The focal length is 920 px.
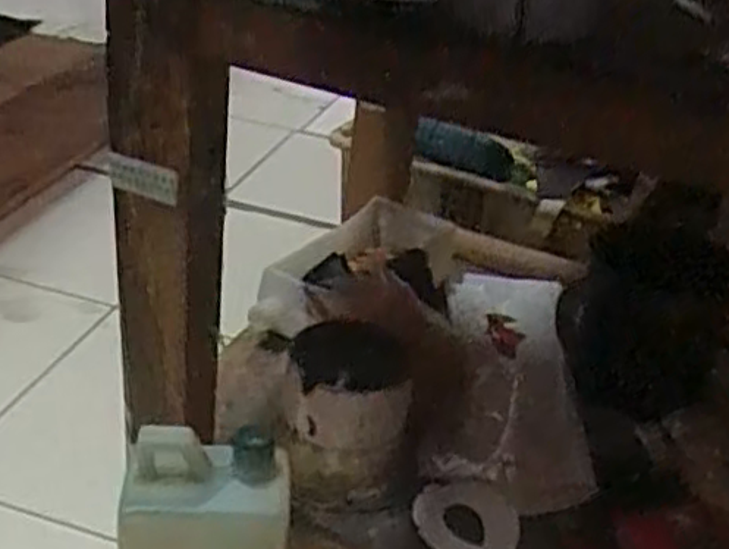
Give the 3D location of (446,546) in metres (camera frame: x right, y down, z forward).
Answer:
(0.051, 0.170, 0.573)

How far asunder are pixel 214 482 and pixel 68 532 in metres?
0.279

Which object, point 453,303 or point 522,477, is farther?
point 453,303

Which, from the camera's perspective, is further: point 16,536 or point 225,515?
point 16,536

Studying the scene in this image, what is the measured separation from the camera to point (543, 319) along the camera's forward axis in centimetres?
78.6

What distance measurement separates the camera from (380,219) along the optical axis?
2.781 feet

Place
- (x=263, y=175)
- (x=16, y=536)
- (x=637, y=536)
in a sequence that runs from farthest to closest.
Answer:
(x=263, y=175), (x=16, y=536), (x=637, y=536)

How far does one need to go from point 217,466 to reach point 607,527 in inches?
9.50

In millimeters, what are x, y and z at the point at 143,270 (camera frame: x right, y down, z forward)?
(-129, -2, 536)

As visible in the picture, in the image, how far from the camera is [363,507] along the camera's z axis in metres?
0.593

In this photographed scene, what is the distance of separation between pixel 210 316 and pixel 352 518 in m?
0.157

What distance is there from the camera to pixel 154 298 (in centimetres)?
54.2

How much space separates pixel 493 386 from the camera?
72.0 centimetres

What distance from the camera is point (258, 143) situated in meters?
1.413

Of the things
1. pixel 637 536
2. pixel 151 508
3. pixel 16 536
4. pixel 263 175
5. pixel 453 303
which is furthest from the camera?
pixel 263 175

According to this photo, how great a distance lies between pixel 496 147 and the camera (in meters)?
1.039

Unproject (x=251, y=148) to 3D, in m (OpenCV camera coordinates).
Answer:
(-0.174, -0.193, 1.414)

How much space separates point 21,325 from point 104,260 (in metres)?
0.131

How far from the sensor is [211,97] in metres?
0.474

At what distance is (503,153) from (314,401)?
581mm

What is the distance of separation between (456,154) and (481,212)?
0.245 feet

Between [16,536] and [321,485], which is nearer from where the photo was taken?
[321,485]

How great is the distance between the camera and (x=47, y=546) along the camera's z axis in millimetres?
723
